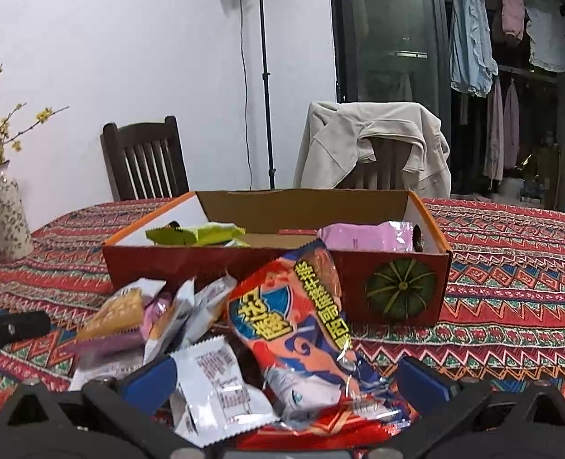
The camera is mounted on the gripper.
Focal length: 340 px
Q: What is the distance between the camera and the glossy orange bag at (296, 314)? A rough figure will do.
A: about 22 centimetres
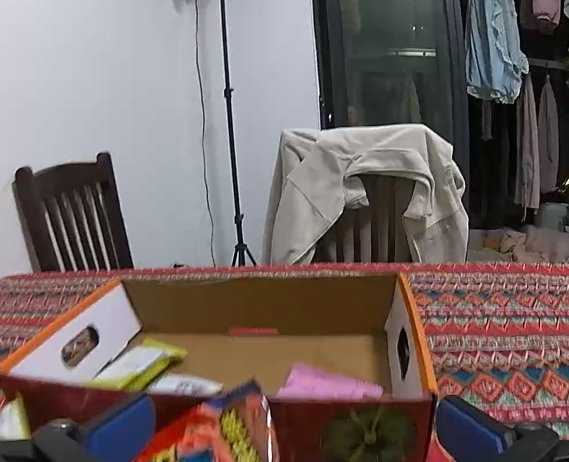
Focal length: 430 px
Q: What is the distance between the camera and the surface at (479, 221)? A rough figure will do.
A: about 314 centimetres
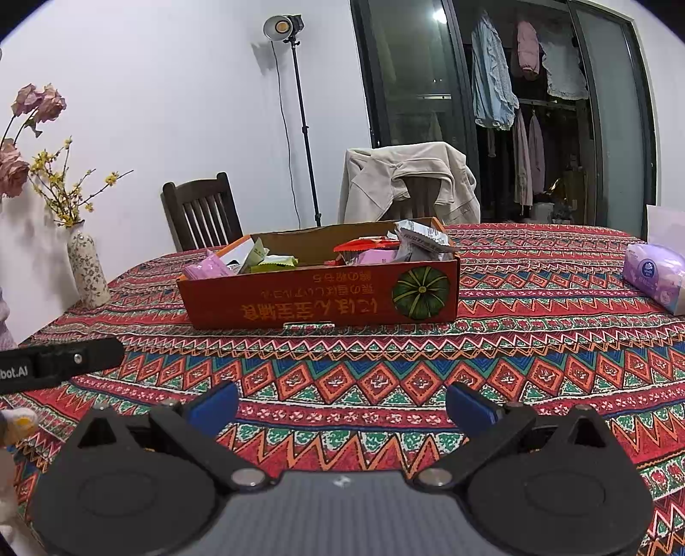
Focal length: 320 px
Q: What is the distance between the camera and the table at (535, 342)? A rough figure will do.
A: about 27 centimetres
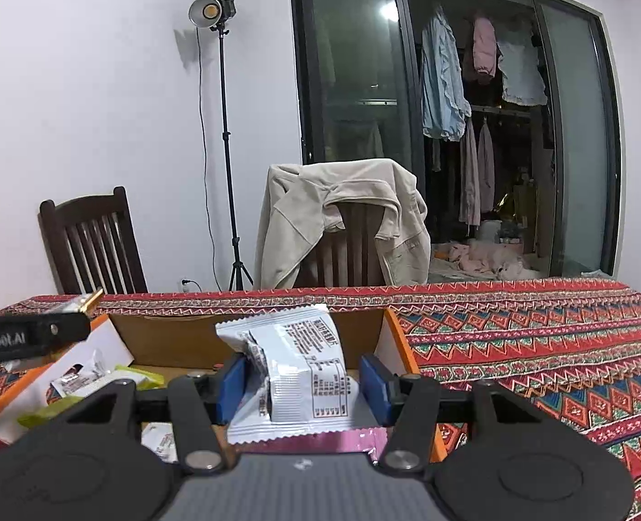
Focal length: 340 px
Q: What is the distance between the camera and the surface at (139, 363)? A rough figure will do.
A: about 36 centimetres
